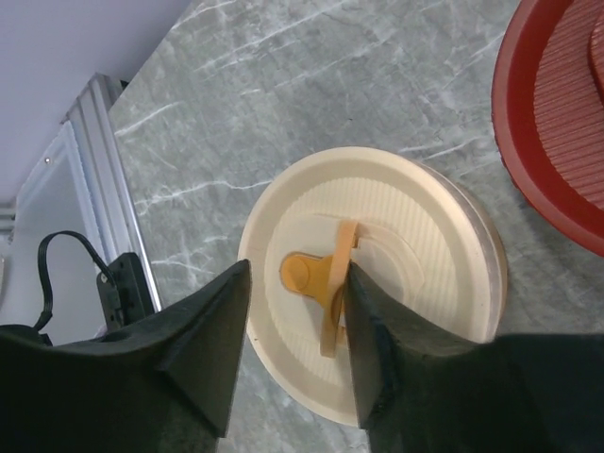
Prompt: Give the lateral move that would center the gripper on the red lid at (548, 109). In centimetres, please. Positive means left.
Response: -8.3

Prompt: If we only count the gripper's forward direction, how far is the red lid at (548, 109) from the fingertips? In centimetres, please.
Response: 2.5

